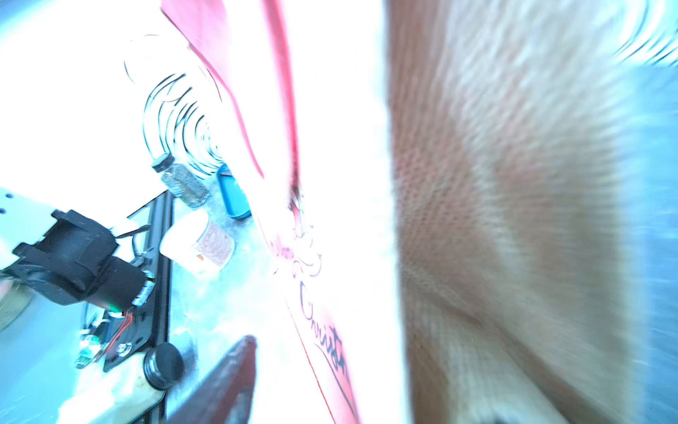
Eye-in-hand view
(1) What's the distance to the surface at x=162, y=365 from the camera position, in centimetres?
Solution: 24.9 centimetres
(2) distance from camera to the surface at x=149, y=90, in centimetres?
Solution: 51.4 centimetres
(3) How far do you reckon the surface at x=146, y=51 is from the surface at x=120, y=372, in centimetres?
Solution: 54.5 centimetres
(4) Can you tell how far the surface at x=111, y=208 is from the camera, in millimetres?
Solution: 580 millimetres
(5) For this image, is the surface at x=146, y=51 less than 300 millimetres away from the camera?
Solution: No
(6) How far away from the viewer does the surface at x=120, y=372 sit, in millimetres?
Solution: 245 millimetres
